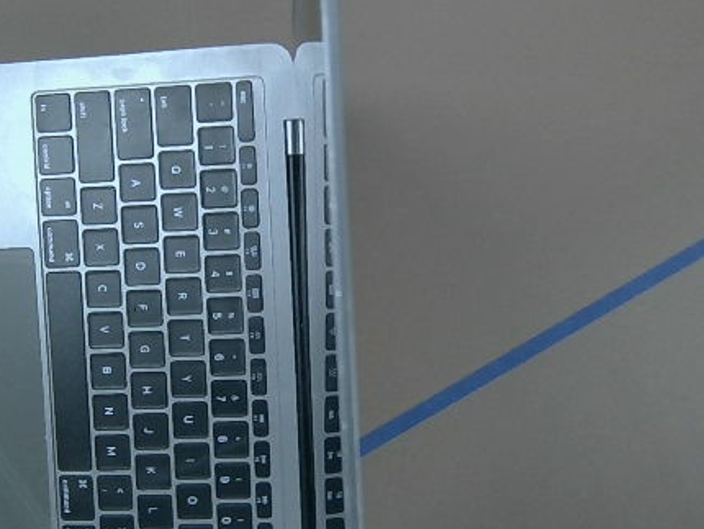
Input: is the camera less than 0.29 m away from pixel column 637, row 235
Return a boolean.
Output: False
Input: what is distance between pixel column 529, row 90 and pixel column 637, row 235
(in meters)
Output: About 0.110 m.
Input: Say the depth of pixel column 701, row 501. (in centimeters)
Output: About 49.0 cm.
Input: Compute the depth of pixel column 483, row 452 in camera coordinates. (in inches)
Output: About 17.8 in.
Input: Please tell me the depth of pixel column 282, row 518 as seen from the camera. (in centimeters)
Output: About 30.1 cm.
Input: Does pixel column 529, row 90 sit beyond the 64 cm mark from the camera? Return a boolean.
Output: False
